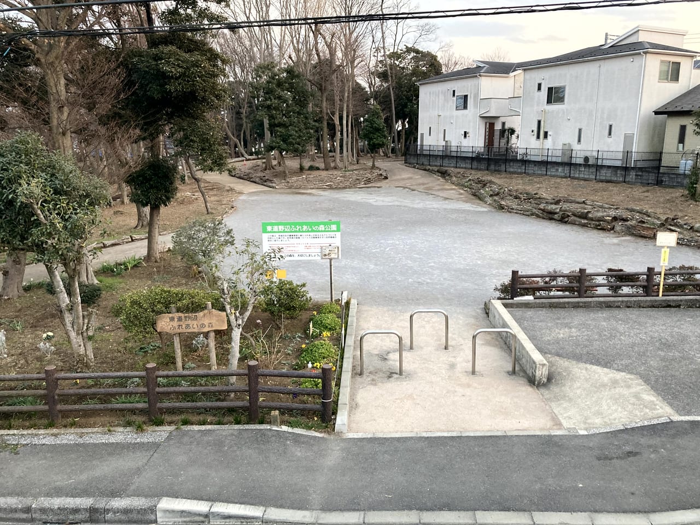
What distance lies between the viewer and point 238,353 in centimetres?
906

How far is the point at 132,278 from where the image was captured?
15.4 m

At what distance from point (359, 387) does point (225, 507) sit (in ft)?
11.5

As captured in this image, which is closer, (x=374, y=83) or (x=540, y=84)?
(x=540, y=84)

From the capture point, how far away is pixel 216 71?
51.8 feet

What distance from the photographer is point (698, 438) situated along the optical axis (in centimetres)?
677

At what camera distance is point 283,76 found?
40.7m

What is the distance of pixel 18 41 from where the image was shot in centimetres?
1381

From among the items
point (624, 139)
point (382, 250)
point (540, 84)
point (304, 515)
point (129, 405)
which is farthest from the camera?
point (540, 84)

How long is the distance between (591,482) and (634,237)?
17.8 metres

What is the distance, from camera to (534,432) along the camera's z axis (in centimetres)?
702

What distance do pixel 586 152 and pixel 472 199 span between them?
800 cm

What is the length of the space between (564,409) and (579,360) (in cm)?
183

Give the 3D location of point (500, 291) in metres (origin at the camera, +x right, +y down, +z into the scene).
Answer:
(3.62, 0.71, 12.84)

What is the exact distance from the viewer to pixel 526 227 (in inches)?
931

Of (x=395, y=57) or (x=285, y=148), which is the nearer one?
(x=285, y=148)

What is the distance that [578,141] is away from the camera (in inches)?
1346

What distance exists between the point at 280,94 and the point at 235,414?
35.8 metres

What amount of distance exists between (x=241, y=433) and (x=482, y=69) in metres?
41.8

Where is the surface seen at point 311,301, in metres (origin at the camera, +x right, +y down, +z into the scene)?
(-0.90, 0.92, 12.65)

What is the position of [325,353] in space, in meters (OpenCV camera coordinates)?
(-0.42, 1.57, 9.22)

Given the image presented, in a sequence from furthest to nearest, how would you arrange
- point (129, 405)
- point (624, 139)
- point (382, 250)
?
1. point (624, 139)
2. point (382, 250)
3. point (129, 405)
